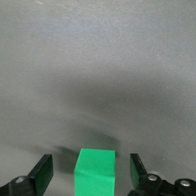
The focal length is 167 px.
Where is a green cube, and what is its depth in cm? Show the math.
Pixel: (95, 175)
Endpoints: (74, 175), (115, 177)
Span in the image = √((115 - 74)² + (177 - 175)²) = 41 px
Actual span ≈ 3.4 cm
Depth = focal length × actual span / span in the image = 167 × 3.4 / 41 = 13.8 cm
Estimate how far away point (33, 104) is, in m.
0.156
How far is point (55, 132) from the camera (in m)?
0.163
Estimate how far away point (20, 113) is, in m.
0.159
